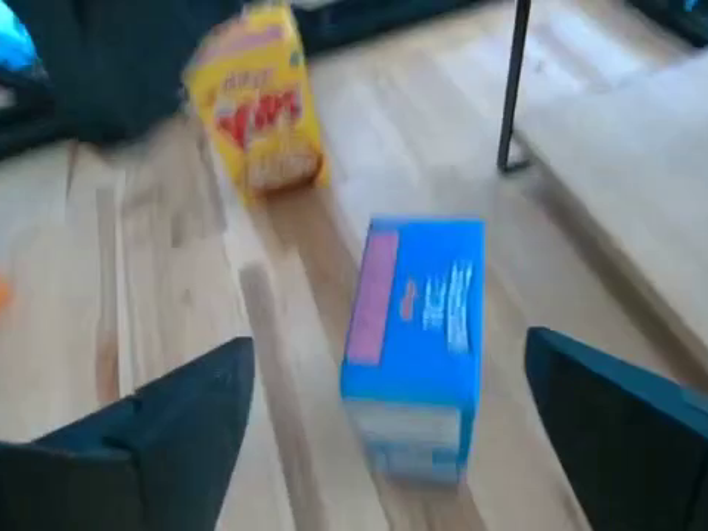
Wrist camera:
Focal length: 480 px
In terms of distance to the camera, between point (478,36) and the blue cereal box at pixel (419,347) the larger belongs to point (478,36).
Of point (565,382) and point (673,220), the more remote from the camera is point (673,220).
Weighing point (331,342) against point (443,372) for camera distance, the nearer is point (443,372).
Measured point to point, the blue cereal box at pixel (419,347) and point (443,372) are 1 cm apart.
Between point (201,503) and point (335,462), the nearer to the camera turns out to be point (201,503).
